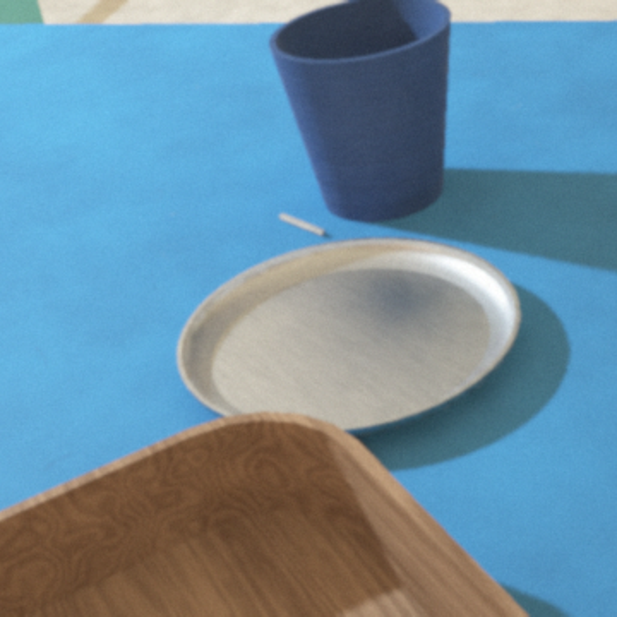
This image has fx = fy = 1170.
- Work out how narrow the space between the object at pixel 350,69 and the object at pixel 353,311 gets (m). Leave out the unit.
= 0.032
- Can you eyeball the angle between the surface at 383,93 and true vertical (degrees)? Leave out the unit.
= 8
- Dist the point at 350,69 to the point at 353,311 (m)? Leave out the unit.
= 0.101
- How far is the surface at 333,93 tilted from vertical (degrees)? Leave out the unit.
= 8
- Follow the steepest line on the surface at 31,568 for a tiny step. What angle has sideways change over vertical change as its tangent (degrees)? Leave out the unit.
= 0
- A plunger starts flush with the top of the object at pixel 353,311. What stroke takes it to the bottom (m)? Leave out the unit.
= 0.008
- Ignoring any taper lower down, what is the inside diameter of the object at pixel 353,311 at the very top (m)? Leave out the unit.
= 0.128
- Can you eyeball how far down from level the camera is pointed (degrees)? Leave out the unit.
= 32
